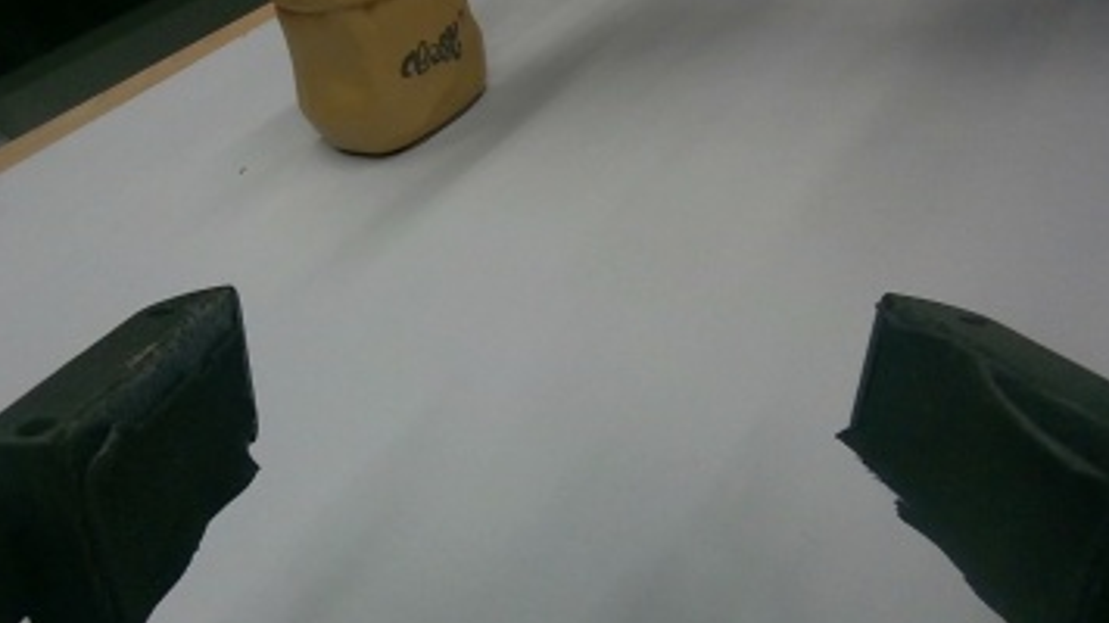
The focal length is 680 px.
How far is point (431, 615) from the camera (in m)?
0.143
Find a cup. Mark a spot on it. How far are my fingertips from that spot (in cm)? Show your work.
Where the fingertips would meet: pixel (566, 387), depth ≈ 11.2 cm
Cup: pixel (381, 60), depth ≈ 25.7 cm
Ahead = object depth - fingertip depth = 25.7 - 11.2 = 14.5 cm
Right of the fingertips ≈ -5.6 cm
Down from the fingertips ≈ -11.6 cm
Total distance = sqrt(ahead^2 + right^2 + down^2) = sqrt(14.5^2 + (-5.6)^2 + (-11.6)^2) = 19.4 cm
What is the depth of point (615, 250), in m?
0.216
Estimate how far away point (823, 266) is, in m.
0.194
